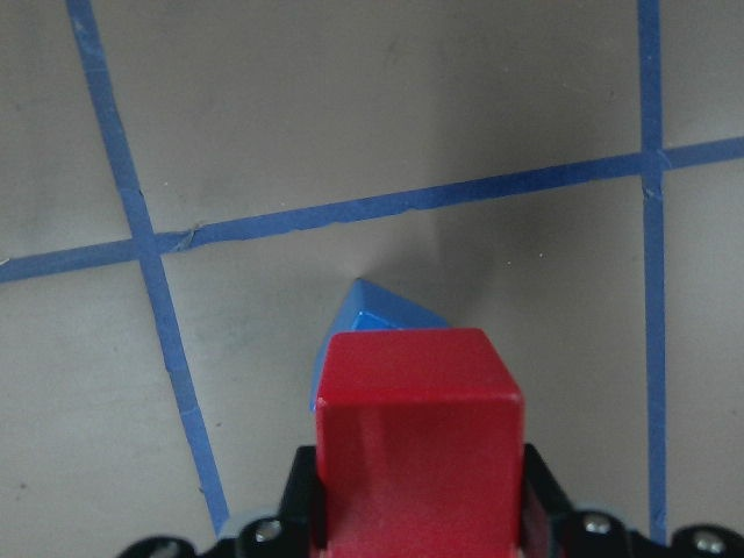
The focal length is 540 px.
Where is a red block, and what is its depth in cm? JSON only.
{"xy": [420, 415], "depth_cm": 12.6}
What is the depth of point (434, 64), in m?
0.235
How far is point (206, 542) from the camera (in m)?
0.291
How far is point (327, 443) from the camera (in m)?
0.129
